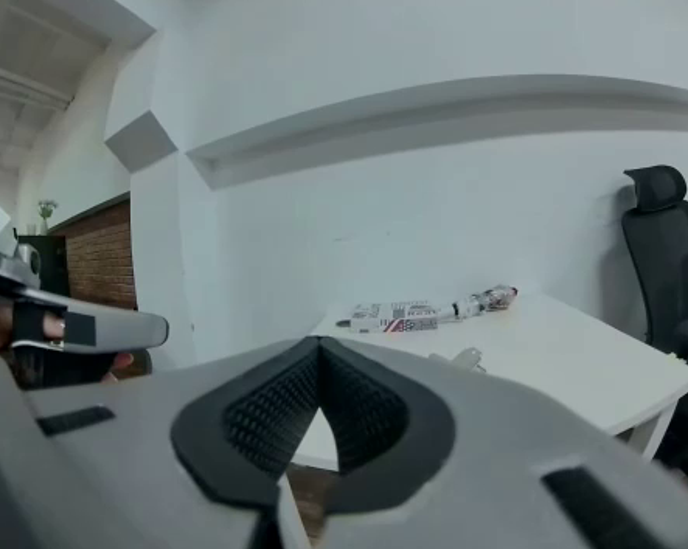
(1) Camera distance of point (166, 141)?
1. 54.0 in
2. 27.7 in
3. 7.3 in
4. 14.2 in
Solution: 2
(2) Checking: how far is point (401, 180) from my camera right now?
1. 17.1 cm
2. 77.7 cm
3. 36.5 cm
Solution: 2
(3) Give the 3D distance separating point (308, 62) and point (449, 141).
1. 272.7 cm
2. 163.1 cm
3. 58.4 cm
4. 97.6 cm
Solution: 3
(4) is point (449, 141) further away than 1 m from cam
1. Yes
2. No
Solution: 2
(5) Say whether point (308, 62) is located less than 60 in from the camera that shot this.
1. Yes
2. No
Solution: 1
